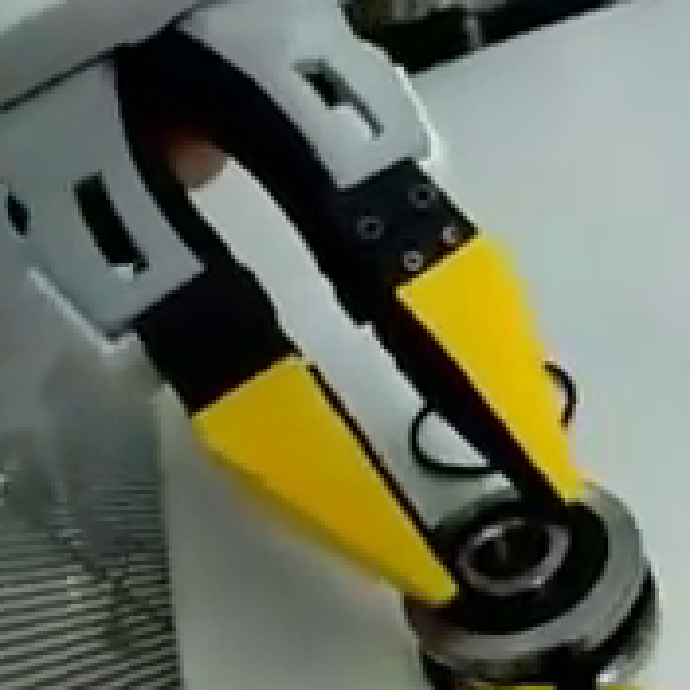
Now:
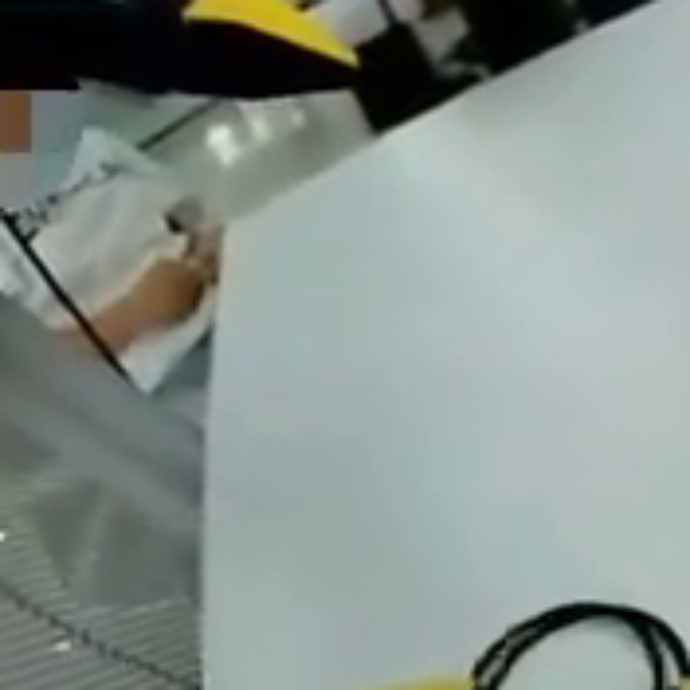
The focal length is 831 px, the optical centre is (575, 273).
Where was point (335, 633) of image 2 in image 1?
hidden
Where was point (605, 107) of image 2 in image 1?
[518, 91]
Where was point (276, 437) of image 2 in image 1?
hidden
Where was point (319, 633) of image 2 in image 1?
hidden
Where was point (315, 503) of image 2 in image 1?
hidden
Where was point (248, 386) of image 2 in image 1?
hidden
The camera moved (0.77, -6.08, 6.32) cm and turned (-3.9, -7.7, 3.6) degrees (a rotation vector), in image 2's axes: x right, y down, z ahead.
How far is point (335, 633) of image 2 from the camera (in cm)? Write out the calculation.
In image 1: hidden, so can't triangulate
Depth ≈ 18.2 cm
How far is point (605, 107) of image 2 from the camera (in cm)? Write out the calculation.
In image 1: (518, 91)
Lens distortion: small
With the camera's turn undone = (518, 91) rotated by (3.9, 7.7, -3.6) degrees = (616, 31)
Parallax in y = 31 - 107 = -76 px
Pixels from centre = 31 - 273 = -242 px
Depth = (focal length · move down - pixels from centre · move ahead) / parallax = (831 · (-6.08) - (-242) · 6.32) / (-76) = (-5052.48 - (-1529.44)) / (-76) = -3523.04 / (-76) = 46.4 cm
